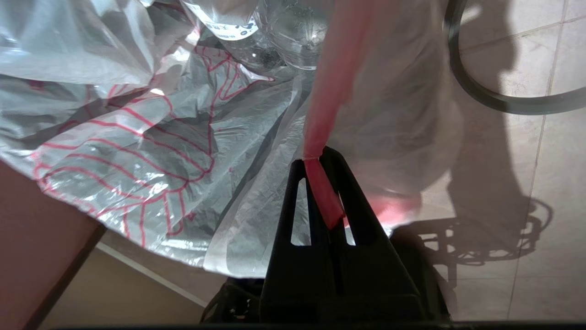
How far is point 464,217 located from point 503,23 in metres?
0.364

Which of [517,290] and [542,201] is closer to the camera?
[542,201]

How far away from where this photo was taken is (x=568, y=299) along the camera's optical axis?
0.689 metres

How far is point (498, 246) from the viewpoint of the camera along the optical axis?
60.6 cm

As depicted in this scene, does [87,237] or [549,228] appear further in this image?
[87,237]

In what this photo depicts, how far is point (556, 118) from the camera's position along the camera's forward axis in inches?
16.02

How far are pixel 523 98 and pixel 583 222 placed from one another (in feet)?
1.023

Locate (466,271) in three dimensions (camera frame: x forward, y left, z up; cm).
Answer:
(68.7, -40.8, -24.9)

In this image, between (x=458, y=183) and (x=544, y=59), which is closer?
(x=544, y=59)

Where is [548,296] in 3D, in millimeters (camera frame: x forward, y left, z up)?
(695, -611, -312)

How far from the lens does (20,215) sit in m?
0.594

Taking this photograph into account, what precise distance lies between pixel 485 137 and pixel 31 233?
2.864 feet

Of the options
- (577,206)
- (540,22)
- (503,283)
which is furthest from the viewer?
(503,283)

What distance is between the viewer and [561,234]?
55.1cm

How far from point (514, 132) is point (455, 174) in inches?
4.27

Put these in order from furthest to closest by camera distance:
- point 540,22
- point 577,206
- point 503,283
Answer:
point 503,283, point 577,206, point 540,22

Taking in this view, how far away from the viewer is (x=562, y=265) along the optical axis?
0.611 meters

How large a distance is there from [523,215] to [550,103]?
0.240m

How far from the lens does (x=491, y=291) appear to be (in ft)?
2.387

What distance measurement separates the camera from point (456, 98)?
0.410m

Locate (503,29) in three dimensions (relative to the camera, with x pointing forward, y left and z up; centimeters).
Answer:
(33.9, -24.6, 16.0)

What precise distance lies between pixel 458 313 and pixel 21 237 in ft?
3.582

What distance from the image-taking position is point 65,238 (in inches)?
25.89
